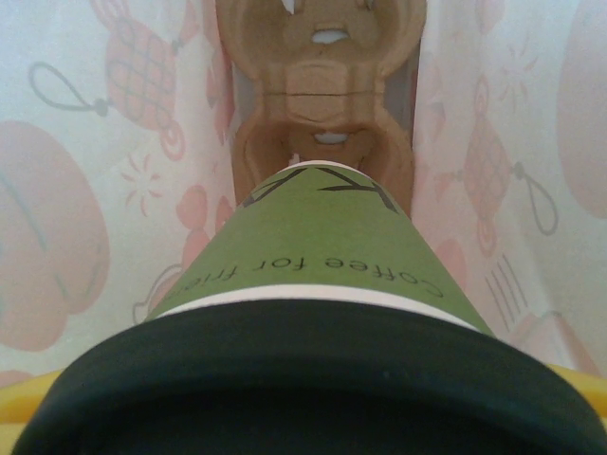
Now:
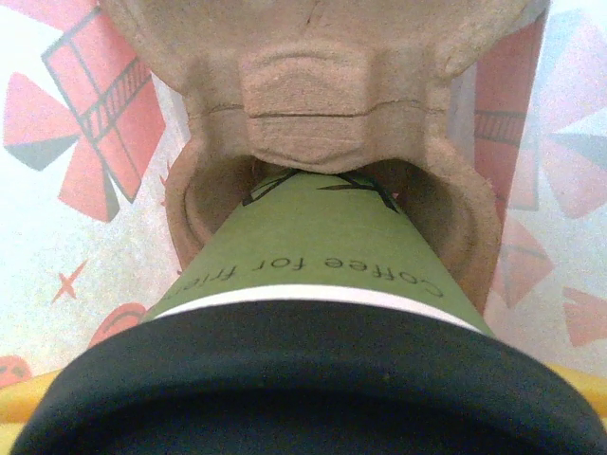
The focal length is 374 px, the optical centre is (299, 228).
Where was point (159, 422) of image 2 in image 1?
on the gripper
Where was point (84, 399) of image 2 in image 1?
on the gripper
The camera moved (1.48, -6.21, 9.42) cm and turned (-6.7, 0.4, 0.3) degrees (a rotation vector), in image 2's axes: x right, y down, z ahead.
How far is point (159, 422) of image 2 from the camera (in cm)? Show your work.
Same point in image 1: it moves with the camera, so can't triangulate
Depth ≈ 4.9 cm
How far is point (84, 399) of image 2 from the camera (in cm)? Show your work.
Same point in image 1: it moves with the camera, so can't triangulate
Depth ≈ 5.2 cm
